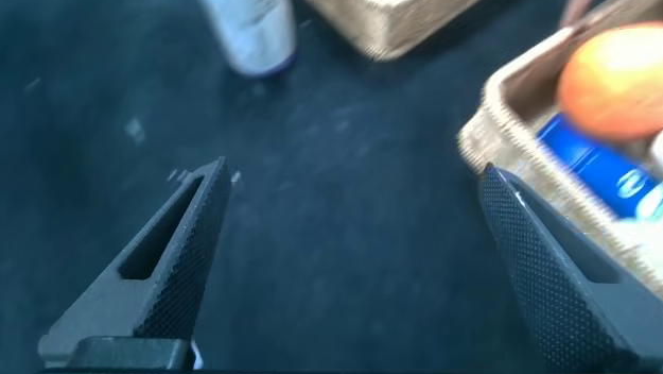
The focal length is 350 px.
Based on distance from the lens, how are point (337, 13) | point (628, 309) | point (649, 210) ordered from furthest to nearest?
point (337, 13) > point (649, 210) > point (628, 309)

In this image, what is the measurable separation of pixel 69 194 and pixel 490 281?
36.7 centimetres

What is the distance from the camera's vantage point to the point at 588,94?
22.9 centimetres

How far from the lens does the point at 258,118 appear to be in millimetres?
321

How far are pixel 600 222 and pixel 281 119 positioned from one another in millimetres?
250

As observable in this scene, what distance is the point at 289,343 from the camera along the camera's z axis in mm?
252

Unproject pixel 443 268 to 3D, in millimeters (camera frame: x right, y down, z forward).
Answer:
(86, 62, 262)

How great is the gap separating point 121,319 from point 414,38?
1.091 ft

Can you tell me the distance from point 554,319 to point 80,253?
13.39 inches

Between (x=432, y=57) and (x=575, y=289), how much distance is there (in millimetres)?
293

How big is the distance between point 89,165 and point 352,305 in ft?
0.894

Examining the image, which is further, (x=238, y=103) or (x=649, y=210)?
(x=238, y=103)

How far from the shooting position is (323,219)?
28.3cm

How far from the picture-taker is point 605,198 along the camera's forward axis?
0.220 metres

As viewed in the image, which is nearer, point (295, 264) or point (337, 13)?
point (295, 264)

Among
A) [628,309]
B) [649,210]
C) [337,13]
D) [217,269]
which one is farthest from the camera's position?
[337,13]

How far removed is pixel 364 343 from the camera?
0.814 ft

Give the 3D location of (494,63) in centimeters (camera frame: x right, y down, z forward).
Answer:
(15.2, -11.5, 32.0)

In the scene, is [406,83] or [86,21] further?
[86,21]

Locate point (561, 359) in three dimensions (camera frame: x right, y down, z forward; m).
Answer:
(0.055, 0.041, 0.082)

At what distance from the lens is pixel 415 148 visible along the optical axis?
0.298 metres

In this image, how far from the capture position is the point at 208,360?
0.829 feet

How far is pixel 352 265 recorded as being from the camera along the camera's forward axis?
0.268m
